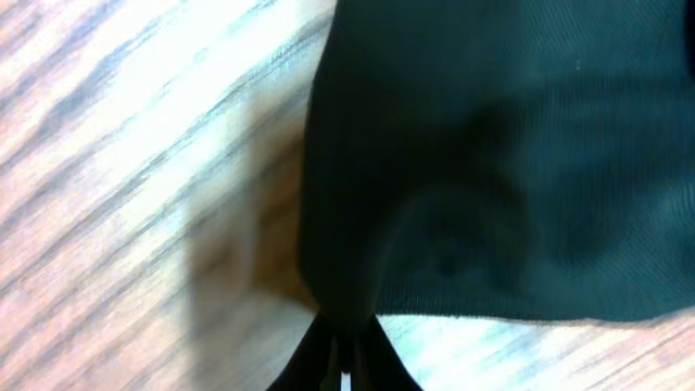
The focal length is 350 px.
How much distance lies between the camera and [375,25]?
0.079 metres

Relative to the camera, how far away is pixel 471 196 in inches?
3.36

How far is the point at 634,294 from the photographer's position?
9.4cm

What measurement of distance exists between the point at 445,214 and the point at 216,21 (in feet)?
0.233

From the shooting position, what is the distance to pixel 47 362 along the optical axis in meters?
0.097

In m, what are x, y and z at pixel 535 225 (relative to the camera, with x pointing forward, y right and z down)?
(0.087, 0.048, 0.008)

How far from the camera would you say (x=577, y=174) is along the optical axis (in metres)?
0.085

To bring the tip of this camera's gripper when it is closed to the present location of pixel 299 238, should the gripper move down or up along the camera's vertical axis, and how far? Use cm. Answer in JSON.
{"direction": "up", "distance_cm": 2.3}

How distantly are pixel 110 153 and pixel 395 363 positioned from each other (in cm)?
8.1

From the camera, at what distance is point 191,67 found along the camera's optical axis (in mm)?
83

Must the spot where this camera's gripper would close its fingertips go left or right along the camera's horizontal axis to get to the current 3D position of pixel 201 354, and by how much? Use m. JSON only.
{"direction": "left", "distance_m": 0.041}

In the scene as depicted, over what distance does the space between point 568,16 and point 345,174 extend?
6.5 cm

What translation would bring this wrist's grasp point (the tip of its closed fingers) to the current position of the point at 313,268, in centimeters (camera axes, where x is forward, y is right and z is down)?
(-0.1, -0.8, -1.5)

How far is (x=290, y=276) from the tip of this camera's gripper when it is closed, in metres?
0.019

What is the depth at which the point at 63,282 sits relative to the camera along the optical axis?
0.092m

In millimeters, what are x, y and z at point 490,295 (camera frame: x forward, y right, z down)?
(94, 39, 27)

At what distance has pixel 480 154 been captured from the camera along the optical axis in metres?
0.083

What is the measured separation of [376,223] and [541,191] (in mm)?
41

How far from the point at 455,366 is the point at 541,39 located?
0.093 m

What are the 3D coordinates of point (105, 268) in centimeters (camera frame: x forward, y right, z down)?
(9.2, -6.3, 2.0)

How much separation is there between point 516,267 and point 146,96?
101 millimetres

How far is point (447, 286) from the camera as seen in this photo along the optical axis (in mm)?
93
